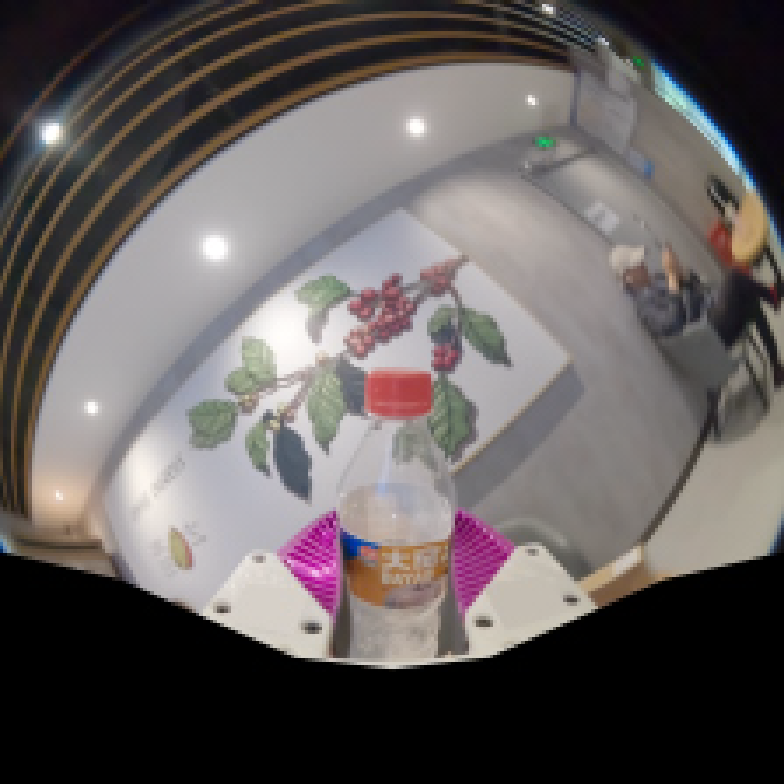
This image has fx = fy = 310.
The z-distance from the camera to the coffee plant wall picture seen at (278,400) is 1.317 m.
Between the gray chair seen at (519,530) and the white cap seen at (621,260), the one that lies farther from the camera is the white cap.
